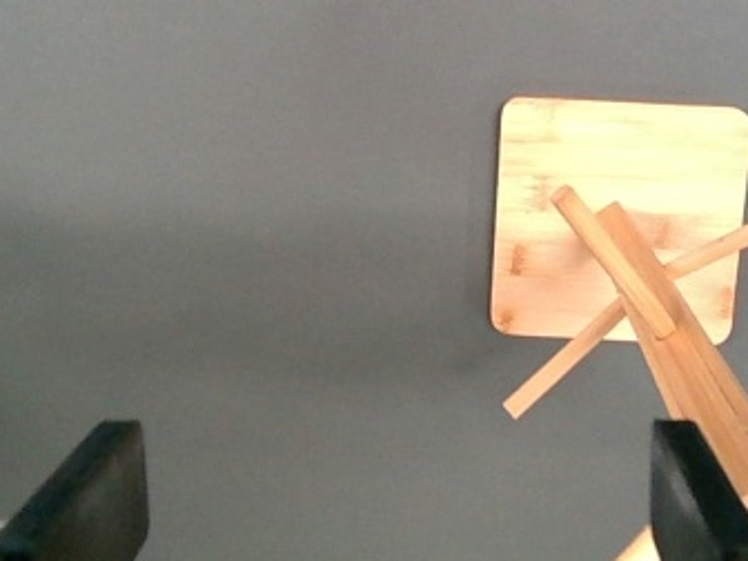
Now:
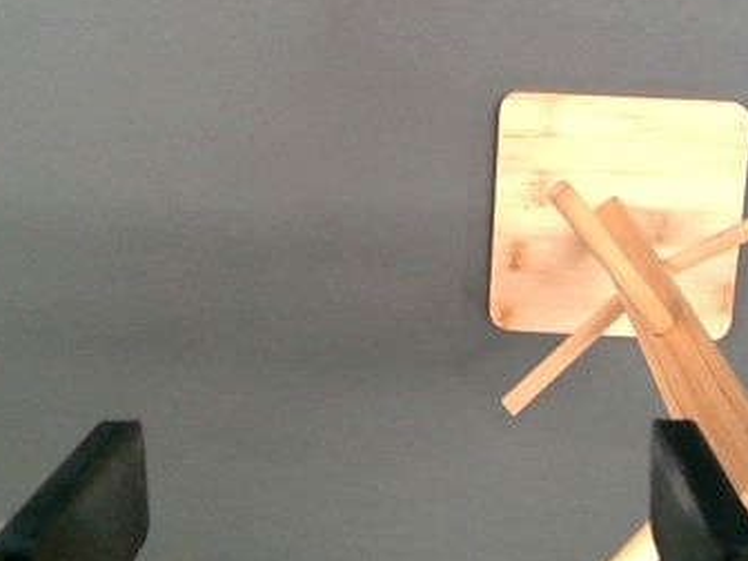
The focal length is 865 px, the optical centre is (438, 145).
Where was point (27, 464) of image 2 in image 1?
[29, 466]
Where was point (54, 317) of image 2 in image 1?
[56, 320]
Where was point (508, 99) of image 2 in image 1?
[510, 103]
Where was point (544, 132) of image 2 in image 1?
[545, 137]
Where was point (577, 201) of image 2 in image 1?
[579, 205]
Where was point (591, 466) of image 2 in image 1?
[591, 469]
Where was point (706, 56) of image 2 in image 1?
[707, 61]
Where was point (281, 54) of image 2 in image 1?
[284, 58]
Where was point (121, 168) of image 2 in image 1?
[124, 171]
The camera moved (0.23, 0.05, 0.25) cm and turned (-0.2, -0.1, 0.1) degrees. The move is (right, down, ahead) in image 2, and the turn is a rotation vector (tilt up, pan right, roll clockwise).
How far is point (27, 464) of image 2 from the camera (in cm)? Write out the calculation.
Match in image 1: (29, 466)
Lens distortion: small
With the camera's turn undone = (29, 466) rotated by (0.2, 0.1, -0.1) degrees = (32, 463)
Shift in x = 32 - 27 = 5 px, too small to triangulate
Estimated depth ≈ 62.4 cm
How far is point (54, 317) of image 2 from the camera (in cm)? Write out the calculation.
Match in image 1: (56, 320)
Lens distortion: small
With the camera's turn undone = (56, 320) rotated by (0.2, 0.1, -0.1) degrees = (58, 317)
Shift in x = 58 - 54 = 4 px, too small to triangulate
Estimated depth ≈ 60.5 cm
